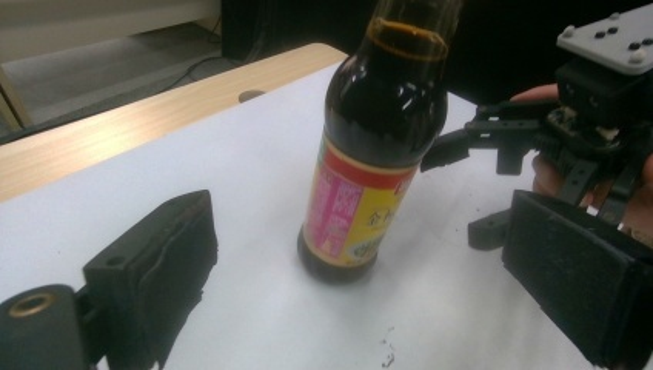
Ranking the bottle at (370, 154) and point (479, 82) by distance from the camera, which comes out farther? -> point (479, 82)
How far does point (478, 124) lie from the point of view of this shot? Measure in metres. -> 0.251
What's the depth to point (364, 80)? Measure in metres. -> 0.157
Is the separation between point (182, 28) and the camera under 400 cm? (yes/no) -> yes
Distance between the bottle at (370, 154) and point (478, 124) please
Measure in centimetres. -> 12.8
